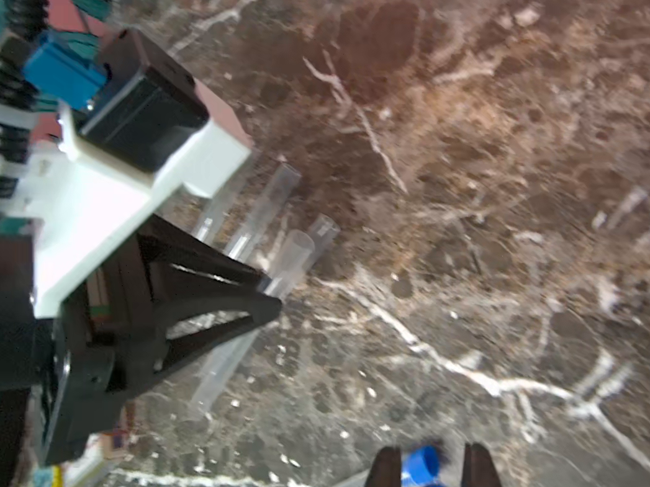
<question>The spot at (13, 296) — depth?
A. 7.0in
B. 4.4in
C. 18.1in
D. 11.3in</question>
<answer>A</answer>
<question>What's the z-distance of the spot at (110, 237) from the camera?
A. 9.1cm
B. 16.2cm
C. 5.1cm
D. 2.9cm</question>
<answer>B</answer>
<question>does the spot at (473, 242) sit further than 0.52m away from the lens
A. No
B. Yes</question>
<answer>A</answer>
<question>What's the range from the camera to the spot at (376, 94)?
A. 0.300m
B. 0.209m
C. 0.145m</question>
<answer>A</answer>
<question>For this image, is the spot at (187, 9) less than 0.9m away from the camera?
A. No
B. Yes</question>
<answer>B</answer>
